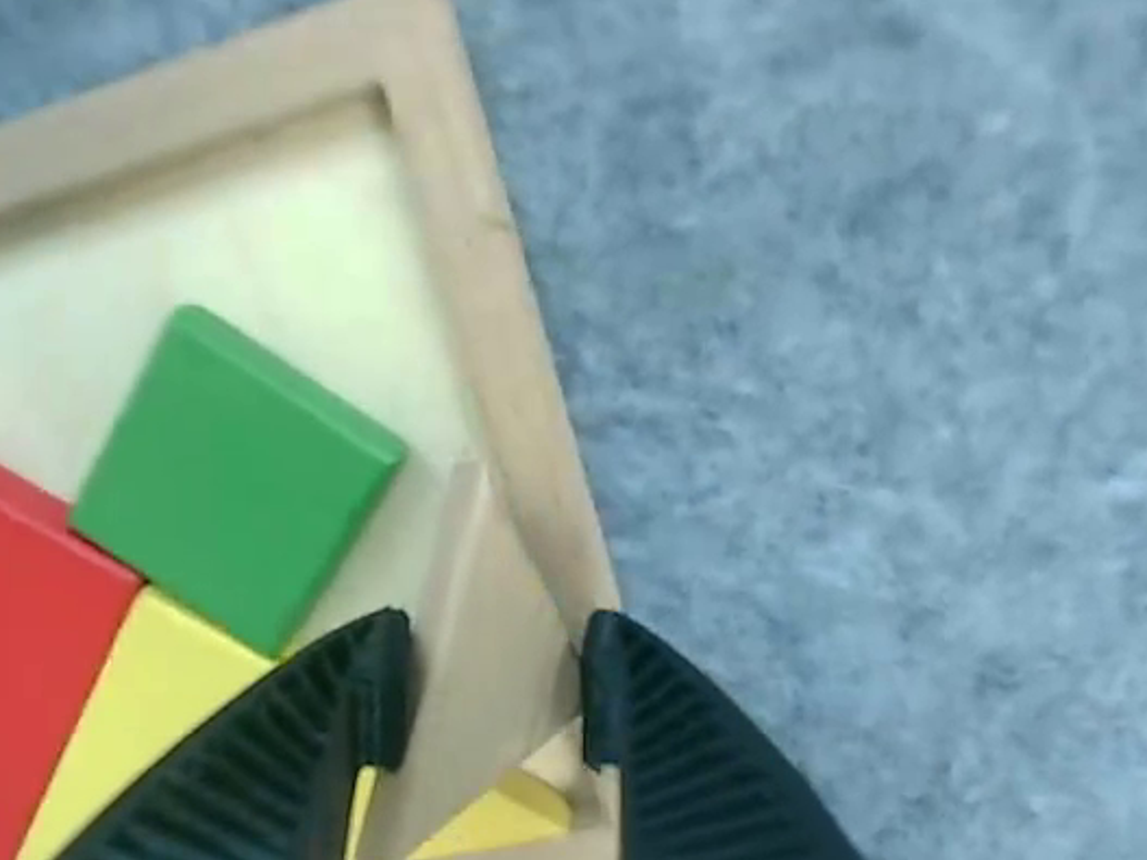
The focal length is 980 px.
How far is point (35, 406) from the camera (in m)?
0.140
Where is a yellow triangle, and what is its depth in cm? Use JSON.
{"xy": [173, 667], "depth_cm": 13.8}
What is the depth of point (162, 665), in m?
0.138
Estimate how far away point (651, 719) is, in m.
0.103
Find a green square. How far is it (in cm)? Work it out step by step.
Pixel: (236, 482)
Endpoints: (123, 412), (344, 552)
Size in the image = √((344 - 123)² + (552 - 412)²) = 262 px
Physical size ≈ 3.4 cm
Depth = focal length · physical size / size in the image = 980 · 3.4 / 262 = 12.7 cm
